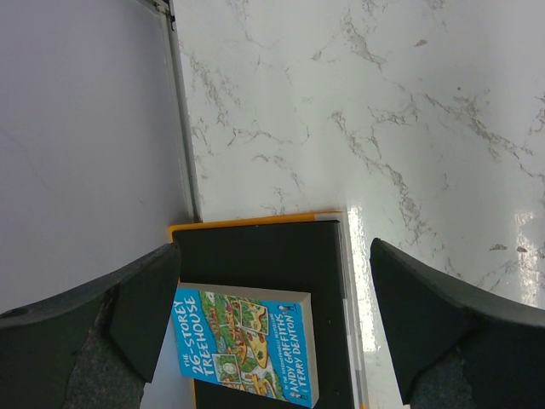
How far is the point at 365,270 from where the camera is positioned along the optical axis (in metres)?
0.391

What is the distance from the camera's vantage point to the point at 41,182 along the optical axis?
30.4cm

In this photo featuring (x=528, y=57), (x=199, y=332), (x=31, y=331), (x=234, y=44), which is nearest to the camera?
(x=31, y=331)

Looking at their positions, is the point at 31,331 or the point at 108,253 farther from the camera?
the point at 108,253

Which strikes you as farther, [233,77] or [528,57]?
[233,77]

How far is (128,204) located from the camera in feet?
1.326

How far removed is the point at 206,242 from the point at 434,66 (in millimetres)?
338

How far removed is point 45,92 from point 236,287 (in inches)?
11.60

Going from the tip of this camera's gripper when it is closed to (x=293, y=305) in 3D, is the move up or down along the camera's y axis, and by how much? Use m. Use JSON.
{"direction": "down", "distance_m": 0.090}

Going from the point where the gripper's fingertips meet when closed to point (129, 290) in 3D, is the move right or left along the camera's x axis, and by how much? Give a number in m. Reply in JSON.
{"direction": "left", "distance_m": 0.042}

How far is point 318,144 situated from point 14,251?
313 mm

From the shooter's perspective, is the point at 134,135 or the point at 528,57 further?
the point at 134,135

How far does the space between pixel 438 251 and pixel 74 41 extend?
0.452 meters

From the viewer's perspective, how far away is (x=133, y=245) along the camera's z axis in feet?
1.332

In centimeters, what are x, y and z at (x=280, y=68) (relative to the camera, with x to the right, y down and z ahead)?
(0.4, -16.4, 39.8)

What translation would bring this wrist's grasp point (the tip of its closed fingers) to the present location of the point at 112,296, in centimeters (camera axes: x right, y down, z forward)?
(-4.2, 0.6, -6.0)

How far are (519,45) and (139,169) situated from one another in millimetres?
440

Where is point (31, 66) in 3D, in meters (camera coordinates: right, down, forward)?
(-0.227, -0.128, 0.304)

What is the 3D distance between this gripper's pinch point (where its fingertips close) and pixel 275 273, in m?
0.264

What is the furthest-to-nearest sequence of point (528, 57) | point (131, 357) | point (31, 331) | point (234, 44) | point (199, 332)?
point (199, 332), point (234, 44), point (528, 57), point (131, 357), point (31, 331)

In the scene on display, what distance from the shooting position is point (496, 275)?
0.348 meters

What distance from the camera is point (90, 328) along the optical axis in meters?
0.078

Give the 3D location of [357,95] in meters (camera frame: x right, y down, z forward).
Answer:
(0.090, -0.124, 0.374)

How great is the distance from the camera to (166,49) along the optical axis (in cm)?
49.4

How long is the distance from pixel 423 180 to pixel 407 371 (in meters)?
0.292

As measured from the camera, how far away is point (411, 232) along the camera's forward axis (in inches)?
14.60

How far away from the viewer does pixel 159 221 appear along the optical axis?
1.497 feet
